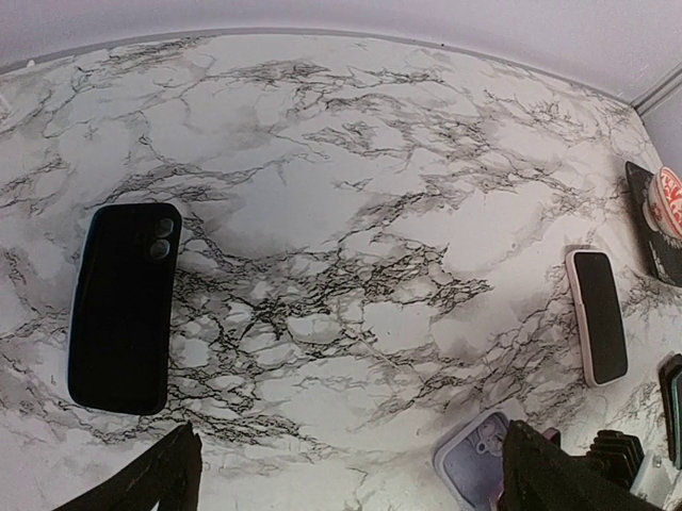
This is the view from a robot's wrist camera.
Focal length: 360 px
I'd like the distance from the camera to the pale-rimmed phone. [inches] Digits only. It may not be in the frame, in which case answer not visible. -> 12.3
In this picture, how far from the camera is pixel (123, 126) (inches)? Digits only. -> 10.8
Find a black phone. Give the pixel, then the depth in inches. It may not be in the frame, in which case answer not visible. -> (123, 309), 8.4 inches
If I'm looking through this camera, how far away is pixel (375, 229) (inches)? Digits only. -> 11.8
Guess how far the phone case located at (476, 468) is from the lens. [inches] Digits only. It may not be in the frame, in which case answer not visible. -> 10.0
